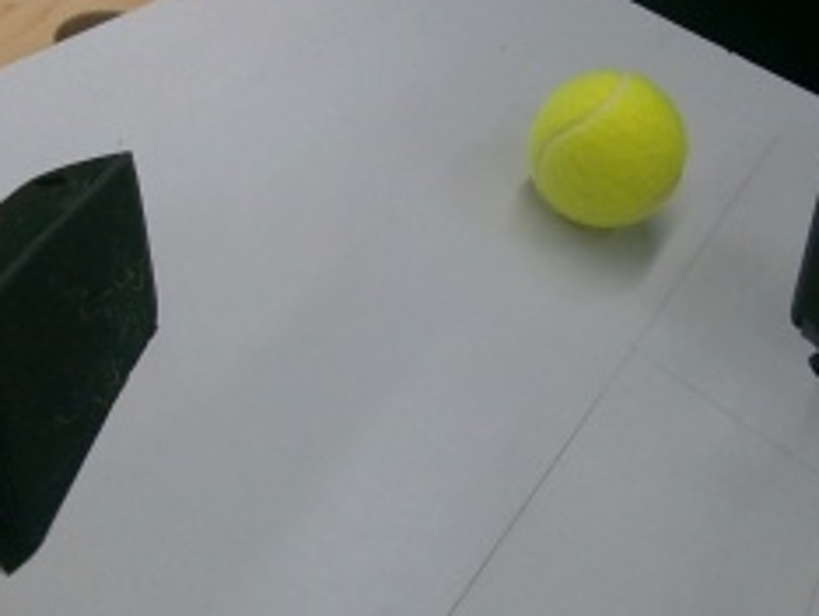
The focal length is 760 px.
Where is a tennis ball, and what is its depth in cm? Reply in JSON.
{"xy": [610, 145], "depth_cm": 29.9}
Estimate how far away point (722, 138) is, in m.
0.409
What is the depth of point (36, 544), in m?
0.075
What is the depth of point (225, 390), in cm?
26.2
